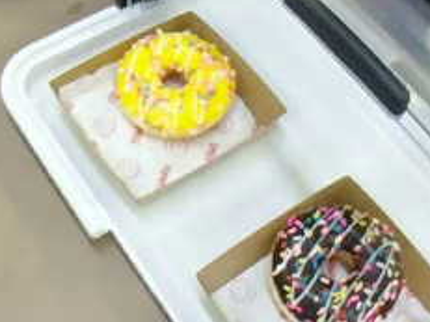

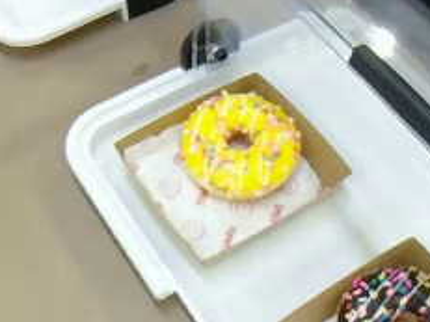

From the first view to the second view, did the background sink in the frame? Yes
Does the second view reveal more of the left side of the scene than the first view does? Yes
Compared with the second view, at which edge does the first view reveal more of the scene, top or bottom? Bottom
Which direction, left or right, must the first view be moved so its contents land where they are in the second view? Right
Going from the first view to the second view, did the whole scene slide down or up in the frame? Down
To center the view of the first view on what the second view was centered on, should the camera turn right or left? Left
